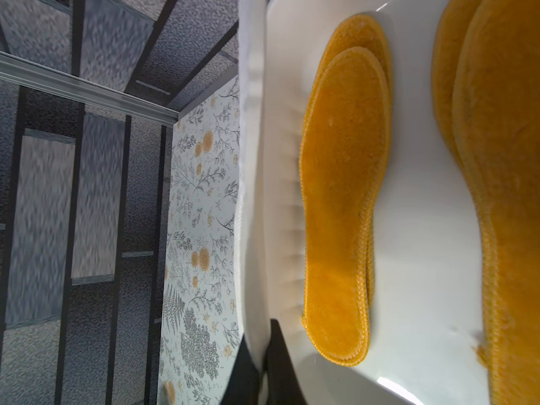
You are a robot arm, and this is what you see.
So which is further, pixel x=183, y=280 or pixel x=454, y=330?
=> pixel x=183, y=280
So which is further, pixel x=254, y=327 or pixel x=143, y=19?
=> pixel x=143, y=19
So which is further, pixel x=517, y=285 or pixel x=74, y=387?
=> pixel x=74, y=387
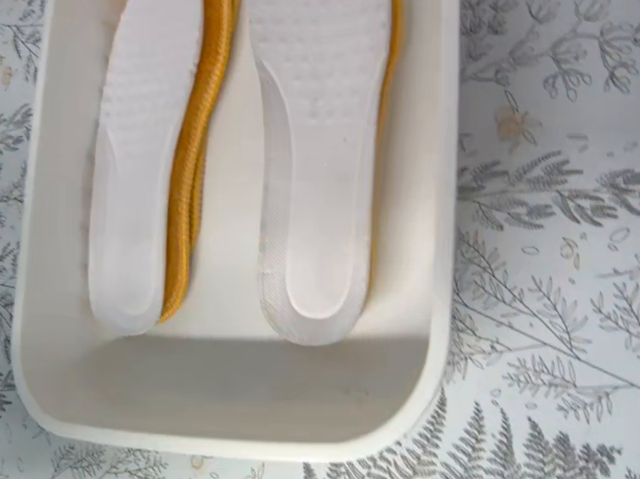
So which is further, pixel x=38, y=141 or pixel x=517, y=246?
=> pixel x=38, y=141
